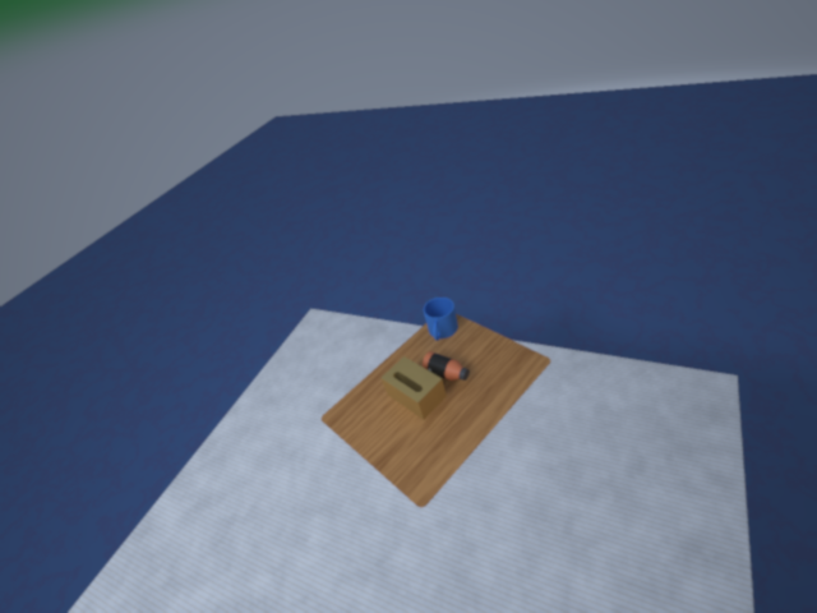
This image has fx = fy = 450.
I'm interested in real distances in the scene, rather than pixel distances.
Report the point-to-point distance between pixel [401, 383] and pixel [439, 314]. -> about 11.7 in
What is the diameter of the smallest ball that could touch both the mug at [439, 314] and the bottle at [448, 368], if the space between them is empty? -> about 1.7 in
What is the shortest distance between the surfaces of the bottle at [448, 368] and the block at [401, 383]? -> about 0.8 in
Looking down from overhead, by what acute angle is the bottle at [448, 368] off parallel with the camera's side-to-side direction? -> about 34 degrees
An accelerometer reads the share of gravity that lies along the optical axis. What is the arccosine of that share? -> about 50 degrees
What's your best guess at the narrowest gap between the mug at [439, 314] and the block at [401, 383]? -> about 4.2 in
